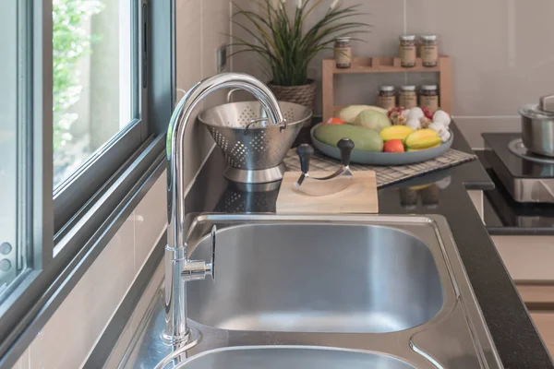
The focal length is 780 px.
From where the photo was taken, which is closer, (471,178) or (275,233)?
(275,233)

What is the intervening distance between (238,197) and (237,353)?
70 centimetres

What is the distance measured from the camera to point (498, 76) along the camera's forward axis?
260cm

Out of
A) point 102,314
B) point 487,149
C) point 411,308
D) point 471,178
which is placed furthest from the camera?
point 487,149

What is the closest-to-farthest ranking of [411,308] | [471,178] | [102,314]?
[102,314], [411,308], [471,178]

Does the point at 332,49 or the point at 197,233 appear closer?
the point at 197,233

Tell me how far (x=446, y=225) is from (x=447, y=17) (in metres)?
1.25

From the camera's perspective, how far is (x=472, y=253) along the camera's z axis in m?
1.40

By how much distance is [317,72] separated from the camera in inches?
105

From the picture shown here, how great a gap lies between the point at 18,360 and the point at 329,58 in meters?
2.02

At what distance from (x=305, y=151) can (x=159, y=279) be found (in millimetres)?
502

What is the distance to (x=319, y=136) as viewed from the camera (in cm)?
211

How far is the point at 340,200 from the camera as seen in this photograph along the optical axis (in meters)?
1.66

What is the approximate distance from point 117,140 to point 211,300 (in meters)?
0.35

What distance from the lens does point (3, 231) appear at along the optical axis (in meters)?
0.86

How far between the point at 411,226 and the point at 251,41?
128 centimetres

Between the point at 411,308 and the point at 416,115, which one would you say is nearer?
the point at 411,308

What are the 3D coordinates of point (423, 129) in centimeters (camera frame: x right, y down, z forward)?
(39, -14, 207)

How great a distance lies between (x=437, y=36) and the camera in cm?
258

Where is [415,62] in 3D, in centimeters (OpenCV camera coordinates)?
(44, -39, 250)

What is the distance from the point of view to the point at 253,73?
2.66 m

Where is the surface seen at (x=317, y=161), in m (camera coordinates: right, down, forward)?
(0.10, -0.06, 2.04)

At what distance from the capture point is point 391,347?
1059mm
